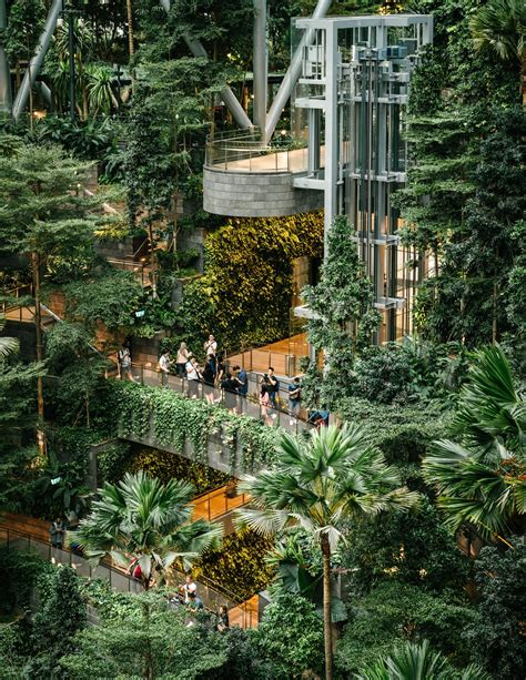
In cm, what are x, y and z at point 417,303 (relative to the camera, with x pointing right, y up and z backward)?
(362, 86, -3428)

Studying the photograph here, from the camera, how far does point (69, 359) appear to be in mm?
37062

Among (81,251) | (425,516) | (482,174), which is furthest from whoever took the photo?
(81,251)

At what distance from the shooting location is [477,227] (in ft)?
99.0

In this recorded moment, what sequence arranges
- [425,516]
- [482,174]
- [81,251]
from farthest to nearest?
[81,251] → [482,174] → [425,516]

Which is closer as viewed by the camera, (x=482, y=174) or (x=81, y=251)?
(x=482, y=174)

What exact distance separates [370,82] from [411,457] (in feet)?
39.8

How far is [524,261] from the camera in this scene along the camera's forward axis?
2867 cm

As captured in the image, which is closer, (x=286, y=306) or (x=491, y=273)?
(x=491, y=273)

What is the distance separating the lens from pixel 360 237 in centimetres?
3612

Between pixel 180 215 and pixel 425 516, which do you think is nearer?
pixel 425 516

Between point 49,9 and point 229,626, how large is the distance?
26.2 m

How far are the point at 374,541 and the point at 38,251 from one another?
14.1m

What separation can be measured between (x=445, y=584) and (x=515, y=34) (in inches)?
504

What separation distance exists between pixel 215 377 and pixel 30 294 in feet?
19.5

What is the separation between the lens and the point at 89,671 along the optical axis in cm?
2447

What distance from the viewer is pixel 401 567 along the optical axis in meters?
25.2

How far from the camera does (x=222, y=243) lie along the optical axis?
40.5 meters

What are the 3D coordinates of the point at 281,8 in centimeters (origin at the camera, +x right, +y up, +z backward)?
(62, 1121, -4947)

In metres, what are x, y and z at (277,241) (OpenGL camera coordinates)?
(0.43, 2.80, -41.59)

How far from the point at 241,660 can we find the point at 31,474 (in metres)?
11.7

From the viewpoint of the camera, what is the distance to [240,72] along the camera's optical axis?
40938 millimetres

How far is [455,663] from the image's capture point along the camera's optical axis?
24094mm
